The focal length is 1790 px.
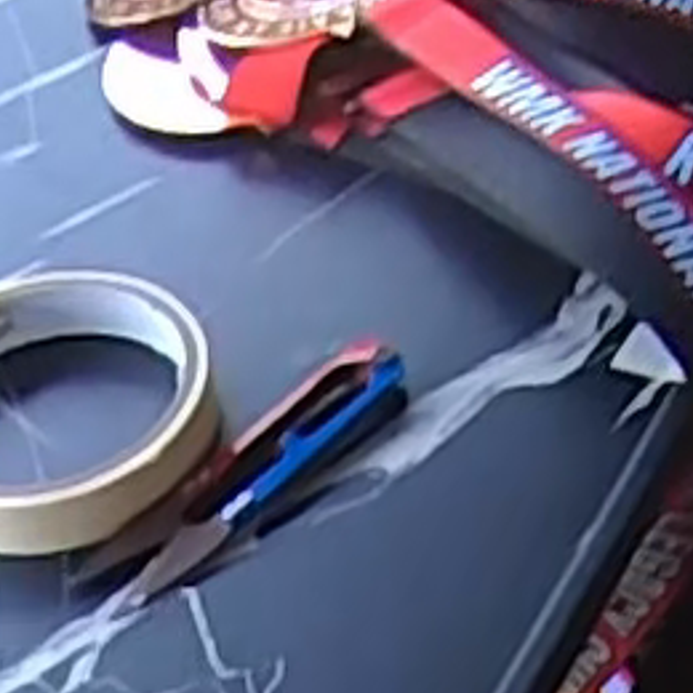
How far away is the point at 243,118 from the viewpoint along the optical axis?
563 millimetres

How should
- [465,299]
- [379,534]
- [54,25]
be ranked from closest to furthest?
1. [379,534]
2. [465,299]
3. [54,25]

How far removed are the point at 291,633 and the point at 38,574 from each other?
2.72 inches

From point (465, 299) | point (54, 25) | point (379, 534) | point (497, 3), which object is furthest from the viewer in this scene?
point (54, 25)

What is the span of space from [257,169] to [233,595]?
173 mm

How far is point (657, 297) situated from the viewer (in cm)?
47.9

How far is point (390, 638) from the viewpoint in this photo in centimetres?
42.4

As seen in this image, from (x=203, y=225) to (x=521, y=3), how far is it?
0.116 metres

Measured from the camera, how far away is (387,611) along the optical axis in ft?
1.410

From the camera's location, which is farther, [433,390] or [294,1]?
[294,1]

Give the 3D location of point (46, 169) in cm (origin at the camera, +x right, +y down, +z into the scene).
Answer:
(-9.5, -5.6, 57.2)

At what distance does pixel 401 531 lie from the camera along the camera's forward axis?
0.448m

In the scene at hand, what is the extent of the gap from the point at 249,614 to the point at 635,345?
13.1 centimetres

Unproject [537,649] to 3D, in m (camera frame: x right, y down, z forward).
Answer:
(0.044, 0.070, 0.410)

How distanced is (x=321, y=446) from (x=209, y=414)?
30 mm

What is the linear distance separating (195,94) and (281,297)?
10.1cm

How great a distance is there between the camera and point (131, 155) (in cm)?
57.1

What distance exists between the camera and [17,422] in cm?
48.6

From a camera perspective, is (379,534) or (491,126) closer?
(379,534)

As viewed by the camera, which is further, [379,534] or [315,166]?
[315,166]

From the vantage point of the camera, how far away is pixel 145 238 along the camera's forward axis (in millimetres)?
537

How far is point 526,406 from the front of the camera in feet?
1.542

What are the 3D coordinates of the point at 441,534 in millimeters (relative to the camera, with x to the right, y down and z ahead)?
(24, 47, 445)
